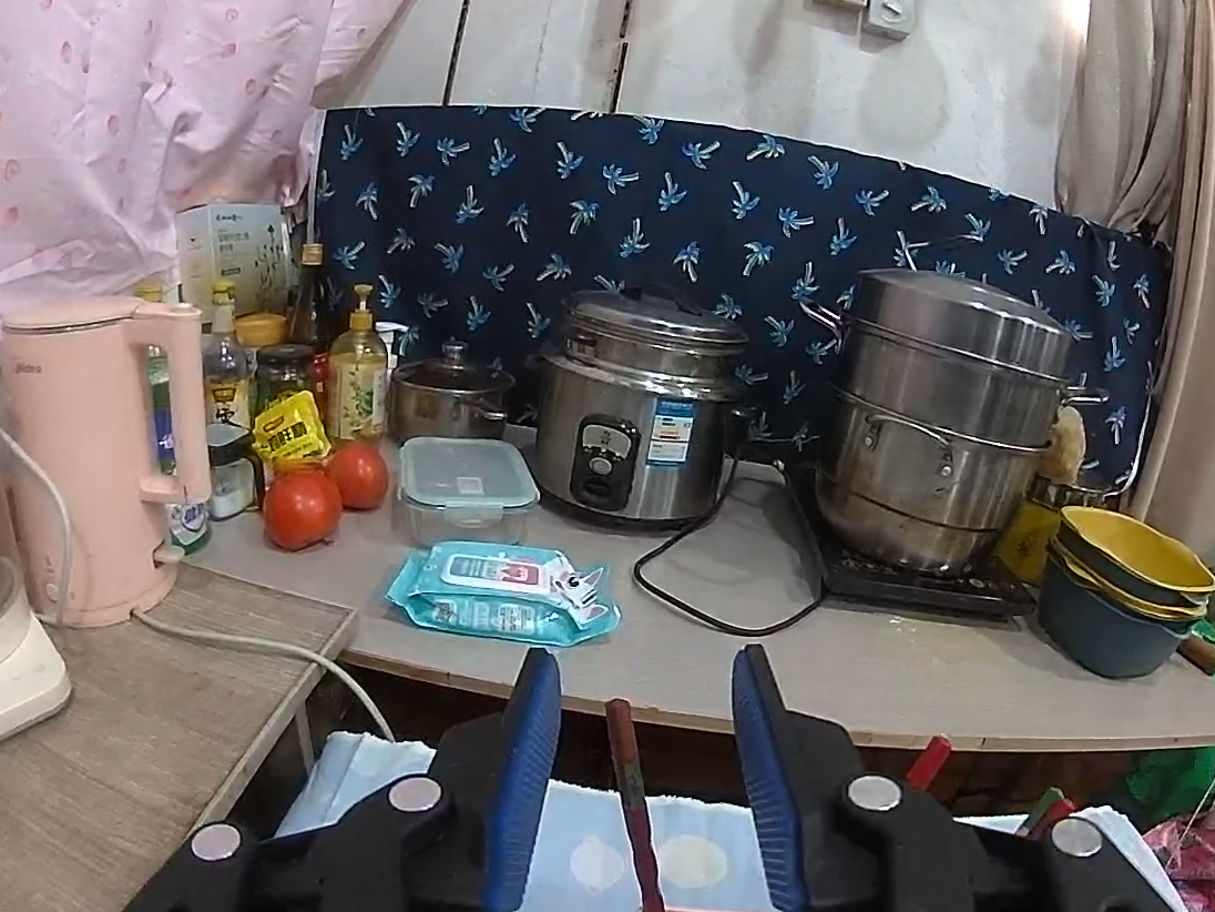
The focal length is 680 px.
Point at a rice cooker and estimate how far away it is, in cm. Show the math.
Location: (639, 388)
Endpoints: (540, 396), (735, 416)
Size in pixels = √((735 − 540)² + (416 − 396)²) = 196 px
Actual size ≈ 23.6 cm
Distance from the camera = focal length × actual size / size in pixels = 680 × 23.6 / 196 = 81.9 cm
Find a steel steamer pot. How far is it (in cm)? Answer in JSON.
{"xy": [952, 388], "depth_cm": 65.6}
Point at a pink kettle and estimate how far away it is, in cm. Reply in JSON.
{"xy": [72, 358], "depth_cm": 34.7}
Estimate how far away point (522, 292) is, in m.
1.027
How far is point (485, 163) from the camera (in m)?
0.940
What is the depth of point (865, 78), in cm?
96.0
